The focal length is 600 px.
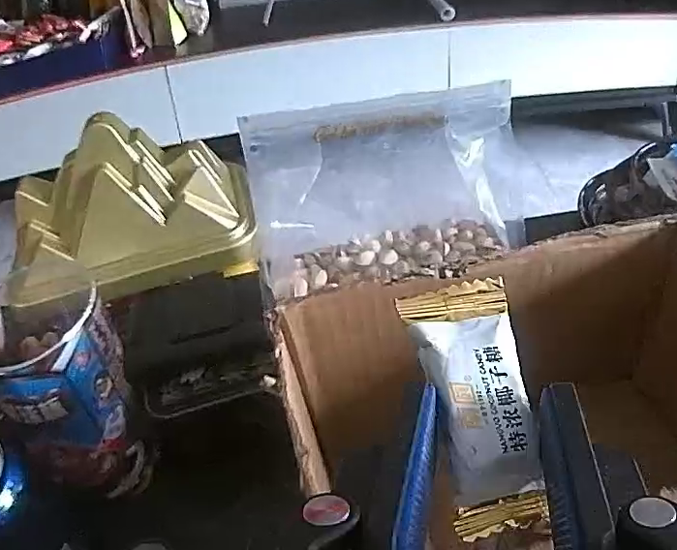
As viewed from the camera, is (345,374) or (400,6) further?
(400,6)

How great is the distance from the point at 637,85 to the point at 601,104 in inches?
4.55

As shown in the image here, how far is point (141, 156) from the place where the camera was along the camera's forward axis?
410 mm

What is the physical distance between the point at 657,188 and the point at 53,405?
496mm

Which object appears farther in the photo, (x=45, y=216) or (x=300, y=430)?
(x=45, y=216)

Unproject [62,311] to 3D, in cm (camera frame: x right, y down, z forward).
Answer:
(-19.7, 2.6, 38.8)

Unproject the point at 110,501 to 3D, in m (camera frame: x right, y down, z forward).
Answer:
(-0.164, 0.152, 0.371)

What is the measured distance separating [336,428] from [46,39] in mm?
1303

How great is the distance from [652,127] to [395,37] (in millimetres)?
829

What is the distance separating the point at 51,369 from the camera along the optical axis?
0.986 ft

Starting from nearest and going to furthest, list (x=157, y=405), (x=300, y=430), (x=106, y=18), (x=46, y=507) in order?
(x=300, y=430), (x=46, y=507), (x=157, y=405), (x=106, y=18)

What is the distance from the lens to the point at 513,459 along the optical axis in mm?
117

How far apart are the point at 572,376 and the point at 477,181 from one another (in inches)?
6.93

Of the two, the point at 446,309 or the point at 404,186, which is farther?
the point at 404,186

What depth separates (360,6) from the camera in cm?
137.1

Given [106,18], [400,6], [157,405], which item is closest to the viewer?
[157,405]

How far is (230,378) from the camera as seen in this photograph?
1.208 ft

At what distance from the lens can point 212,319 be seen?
1.268ft

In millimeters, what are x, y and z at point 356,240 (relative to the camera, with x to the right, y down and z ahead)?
(14, -27, 467)

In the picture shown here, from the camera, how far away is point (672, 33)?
4.146 feet

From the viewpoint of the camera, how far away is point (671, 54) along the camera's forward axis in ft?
4.281

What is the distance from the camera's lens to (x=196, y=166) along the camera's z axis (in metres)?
0.424

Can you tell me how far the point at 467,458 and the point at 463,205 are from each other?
14.38 inches
